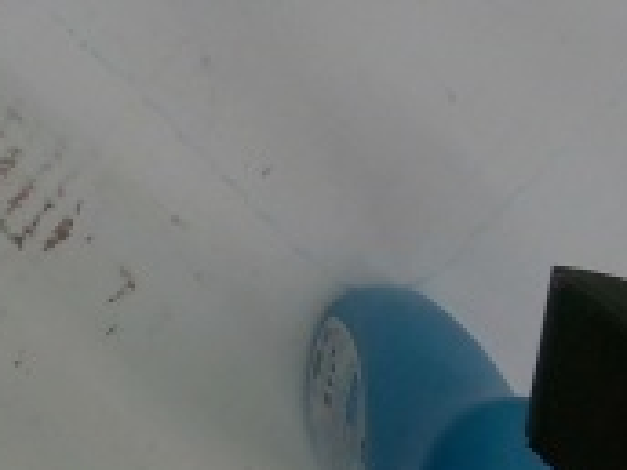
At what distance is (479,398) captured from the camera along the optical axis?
0.677 ft

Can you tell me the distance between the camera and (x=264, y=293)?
1.046ft

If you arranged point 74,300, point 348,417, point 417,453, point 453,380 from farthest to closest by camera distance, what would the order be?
point 74,300
point 348,417
point 453,380
point 417,453

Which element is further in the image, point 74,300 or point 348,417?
point 74,300

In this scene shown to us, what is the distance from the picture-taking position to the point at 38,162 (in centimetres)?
30.0

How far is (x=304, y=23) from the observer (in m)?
0.31

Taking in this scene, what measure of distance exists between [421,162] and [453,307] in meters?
0.06

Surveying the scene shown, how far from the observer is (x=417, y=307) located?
29.8 centimetres

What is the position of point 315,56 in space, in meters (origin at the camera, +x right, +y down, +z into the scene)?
(-0.001, -0.068, 0.311)

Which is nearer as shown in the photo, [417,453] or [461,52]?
[417,453]

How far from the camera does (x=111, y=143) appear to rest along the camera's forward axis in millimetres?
303

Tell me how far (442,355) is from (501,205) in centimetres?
10.5

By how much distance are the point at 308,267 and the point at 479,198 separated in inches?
2.77

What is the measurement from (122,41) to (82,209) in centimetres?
6.7

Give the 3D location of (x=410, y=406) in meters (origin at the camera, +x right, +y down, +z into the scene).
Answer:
(0.024, 0.044, 0.213)

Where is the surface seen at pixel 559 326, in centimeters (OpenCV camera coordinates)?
(2.8, 1.1, 10.2)

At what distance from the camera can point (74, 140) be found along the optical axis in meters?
0.30

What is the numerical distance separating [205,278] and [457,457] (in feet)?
0.51

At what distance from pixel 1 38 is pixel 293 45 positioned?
0.11 meters

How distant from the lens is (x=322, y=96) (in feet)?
1.03

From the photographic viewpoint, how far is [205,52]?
305 mm

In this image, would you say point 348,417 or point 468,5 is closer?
point 348,417

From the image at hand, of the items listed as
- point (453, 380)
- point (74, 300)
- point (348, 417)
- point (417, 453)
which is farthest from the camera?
point (74, 300)
